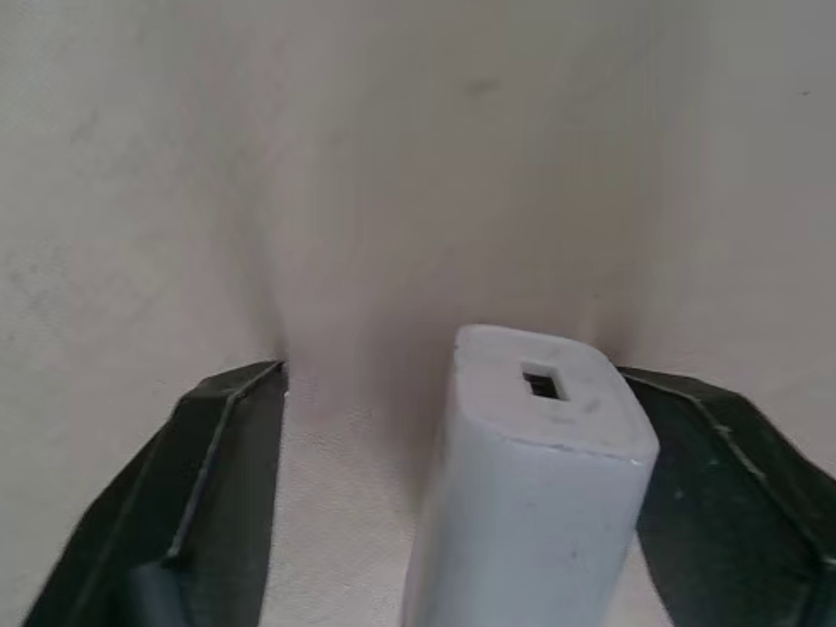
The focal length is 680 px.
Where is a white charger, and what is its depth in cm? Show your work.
Pixel: (535, 495)
Endpoints: (430, 511), (627, 550)
Apparent span = sqrt((627 - 430)^2 + (550 - 511)^2) = 201 px
Physical span: about 2.3 cm
Distance from the camera = focal length * physical span / apparent span = 680 * 2.3 / 201 = 7.8 cm
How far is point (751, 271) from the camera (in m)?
0.101
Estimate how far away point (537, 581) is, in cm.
8.0
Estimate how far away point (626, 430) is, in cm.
7.7
